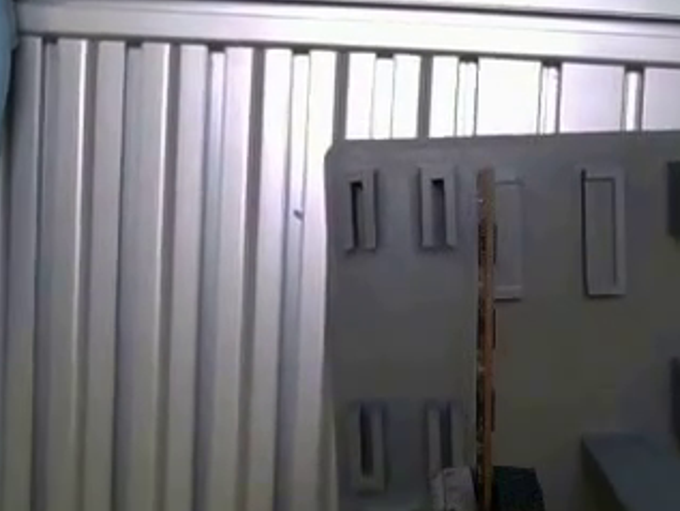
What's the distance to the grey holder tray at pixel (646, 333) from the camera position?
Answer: about 38.7 centimetres
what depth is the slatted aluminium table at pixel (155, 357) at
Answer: about 41.4 centimetres
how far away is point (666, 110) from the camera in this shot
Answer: about 38.5 centimetres
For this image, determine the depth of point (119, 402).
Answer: about 41.9 centimetres
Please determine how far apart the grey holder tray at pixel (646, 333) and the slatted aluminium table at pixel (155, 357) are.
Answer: about 23.3 centimetres
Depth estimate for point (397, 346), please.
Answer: about 39.7 centimetres
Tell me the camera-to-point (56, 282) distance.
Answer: about 41.3 centimetres
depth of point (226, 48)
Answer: about 40.1 centimetres
